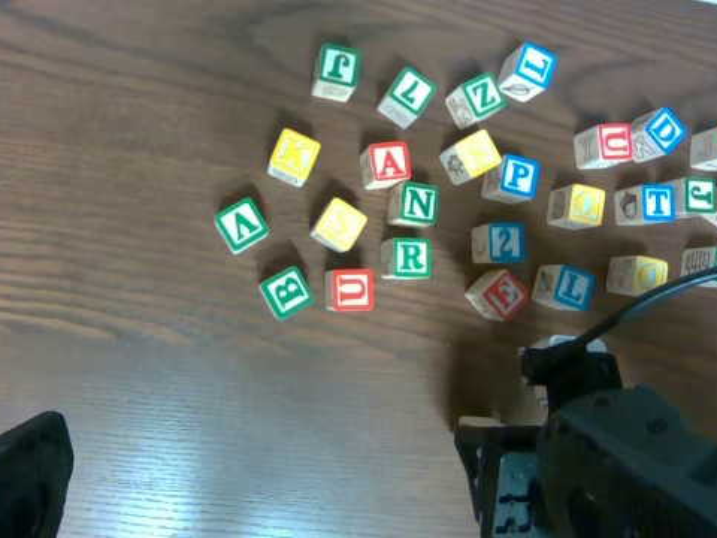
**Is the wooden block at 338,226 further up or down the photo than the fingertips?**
up

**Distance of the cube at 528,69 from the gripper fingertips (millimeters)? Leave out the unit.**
396

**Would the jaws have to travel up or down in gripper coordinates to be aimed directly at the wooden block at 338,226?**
down

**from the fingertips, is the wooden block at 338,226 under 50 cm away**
yes

